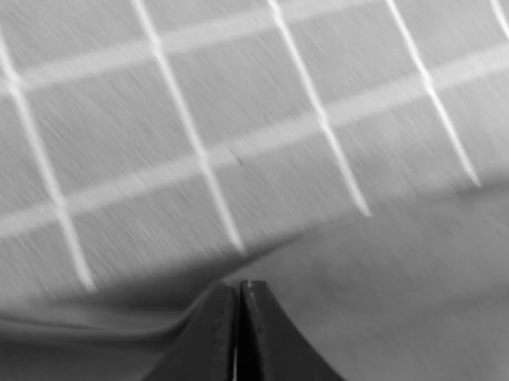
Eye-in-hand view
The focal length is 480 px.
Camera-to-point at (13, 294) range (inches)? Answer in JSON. {"answer_in": 5.5}
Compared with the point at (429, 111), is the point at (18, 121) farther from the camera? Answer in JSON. {"answer": false}
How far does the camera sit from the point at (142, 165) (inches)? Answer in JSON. {"answer_in": 6.3}
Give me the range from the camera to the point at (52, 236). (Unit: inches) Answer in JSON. {"answer_in": 5.8}
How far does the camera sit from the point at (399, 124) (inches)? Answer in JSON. {"answer_in": 7.6}
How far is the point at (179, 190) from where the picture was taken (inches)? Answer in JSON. {"answer_in": 6.4}
